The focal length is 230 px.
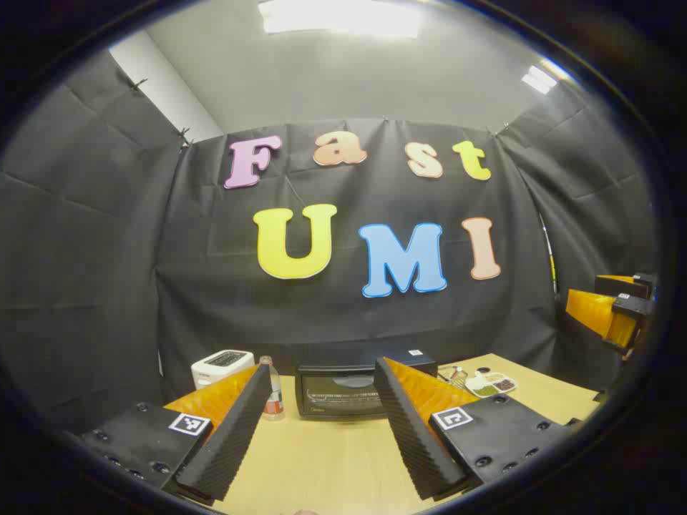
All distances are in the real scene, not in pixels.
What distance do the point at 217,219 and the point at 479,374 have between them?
134.6 cm

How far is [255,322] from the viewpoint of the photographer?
837 mm

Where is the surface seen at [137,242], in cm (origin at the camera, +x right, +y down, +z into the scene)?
(-85.7, -7.8, 67.2)

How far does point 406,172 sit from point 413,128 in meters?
0.394

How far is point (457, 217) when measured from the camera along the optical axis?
987 millimetres

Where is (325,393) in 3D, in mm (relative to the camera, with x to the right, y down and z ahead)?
(-36, 404, 500)

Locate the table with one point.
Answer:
[321,458]

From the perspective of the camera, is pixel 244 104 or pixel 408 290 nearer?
pixel 408 290

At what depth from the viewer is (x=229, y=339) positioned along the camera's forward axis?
2.662 ft

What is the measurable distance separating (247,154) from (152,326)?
108.8 cm

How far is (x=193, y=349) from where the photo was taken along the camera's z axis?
2.559 feet

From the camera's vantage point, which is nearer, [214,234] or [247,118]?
[214,234]

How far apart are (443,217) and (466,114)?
1.648 metres

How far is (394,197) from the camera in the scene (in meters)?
0.991

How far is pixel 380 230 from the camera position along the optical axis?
0.952 metres

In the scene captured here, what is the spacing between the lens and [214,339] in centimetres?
80.3

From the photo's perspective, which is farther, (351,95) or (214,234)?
(351,95)

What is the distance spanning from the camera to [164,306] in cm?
77.1
